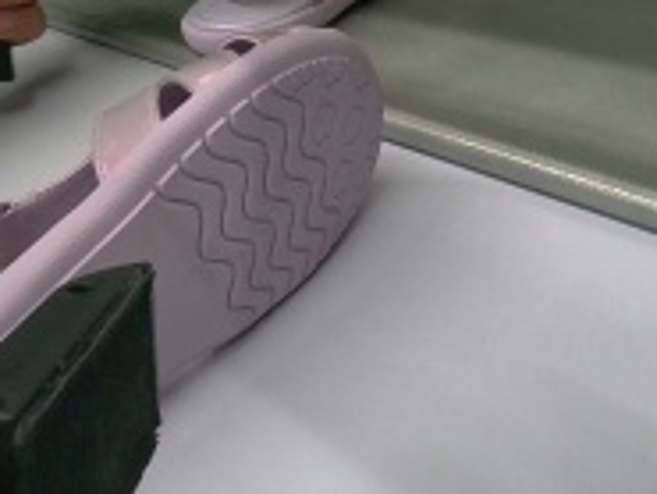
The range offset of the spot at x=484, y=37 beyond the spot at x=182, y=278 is 12 cm.
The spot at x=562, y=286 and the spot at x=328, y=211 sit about 7 cm from each other.
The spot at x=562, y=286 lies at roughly 20 cm from the camera.
